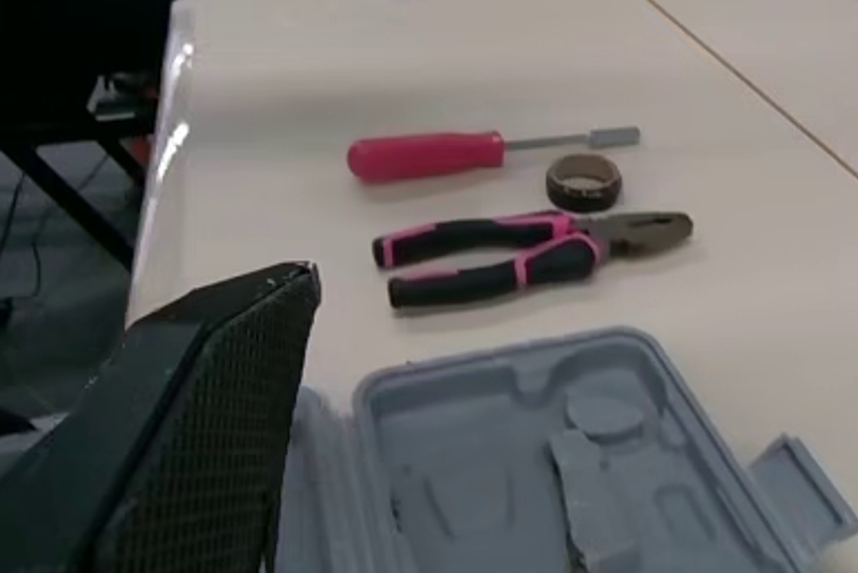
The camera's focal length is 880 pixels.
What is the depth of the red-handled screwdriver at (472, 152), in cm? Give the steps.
True span: about 16.8 cm
Edge pixels: (348, 162), (639, 139)
Span in pixels = sqrt((639 - 348)^2 + (162 - 139)^2) = 292 px
Depth = focal length * true span / span in pixels = 880 * 16.8 / 292 = 50.6 cm
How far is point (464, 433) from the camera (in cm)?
31.5
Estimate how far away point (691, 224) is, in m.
0.42
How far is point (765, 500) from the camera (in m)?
0.28
